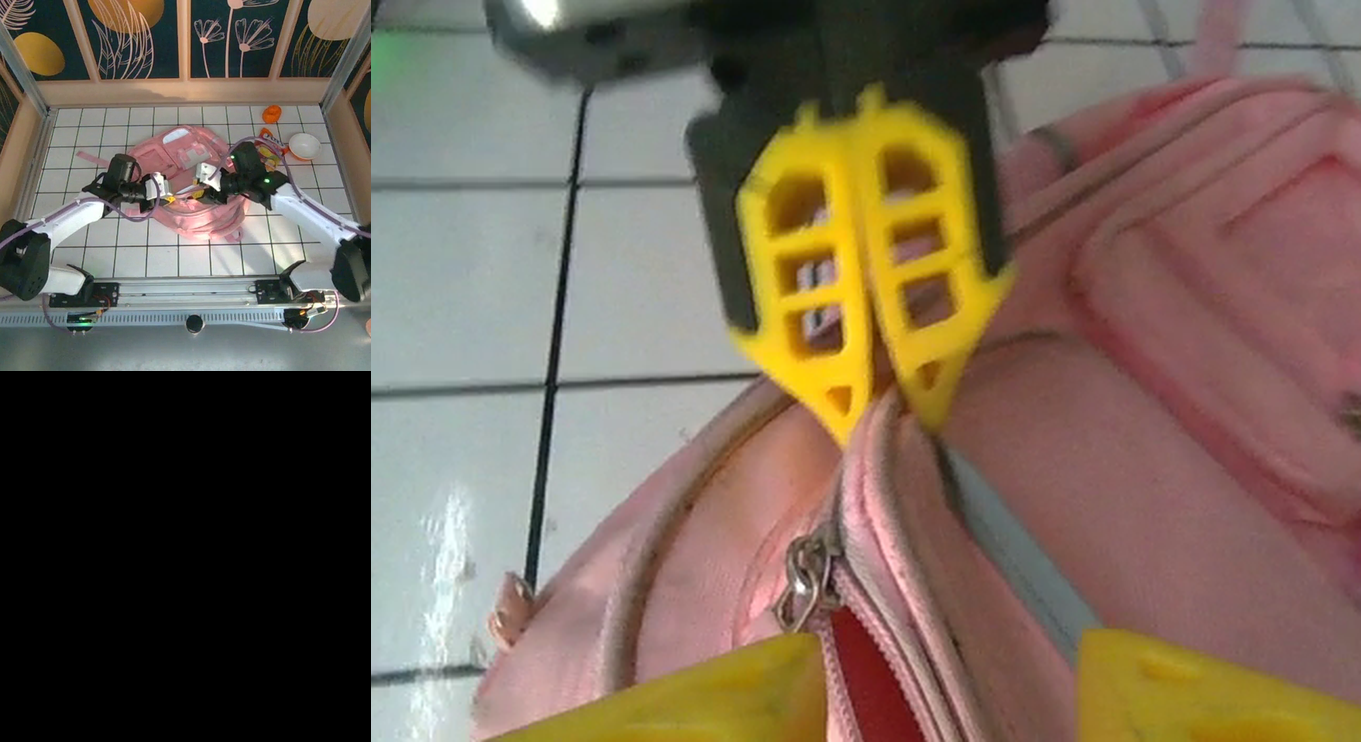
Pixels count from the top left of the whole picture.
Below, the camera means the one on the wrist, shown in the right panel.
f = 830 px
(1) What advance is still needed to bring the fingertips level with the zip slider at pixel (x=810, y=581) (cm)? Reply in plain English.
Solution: Counting only the direction the gripper points, the zip slider at pixel (x=810, y=581) is ahead of the jaw tips by 4.4 centimetres.
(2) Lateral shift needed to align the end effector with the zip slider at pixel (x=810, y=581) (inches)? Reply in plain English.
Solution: Relative to the jaws, the side-to-side position of the zip slider at pixel (x=810, y=581) is 0.9 inches left.
